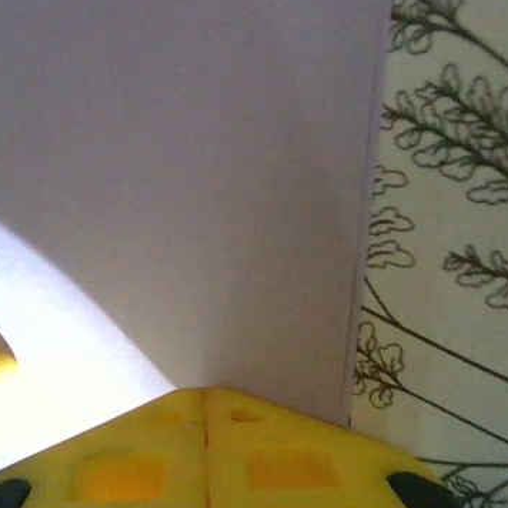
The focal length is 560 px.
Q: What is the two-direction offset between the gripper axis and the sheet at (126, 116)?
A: 12 mm to the left and 48 mm up
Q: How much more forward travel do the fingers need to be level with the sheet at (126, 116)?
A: Approximately 10 mm
